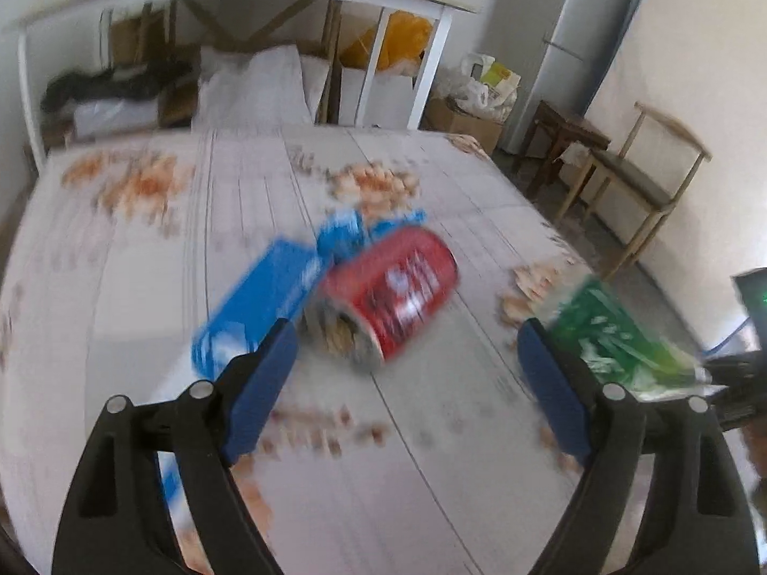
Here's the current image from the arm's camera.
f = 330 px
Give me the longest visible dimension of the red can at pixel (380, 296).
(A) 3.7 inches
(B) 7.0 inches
A
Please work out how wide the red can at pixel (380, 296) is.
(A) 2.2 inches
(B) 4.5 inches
A
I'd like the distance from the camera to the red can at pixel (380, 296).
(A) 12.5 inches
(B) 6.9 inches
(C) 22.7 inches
B
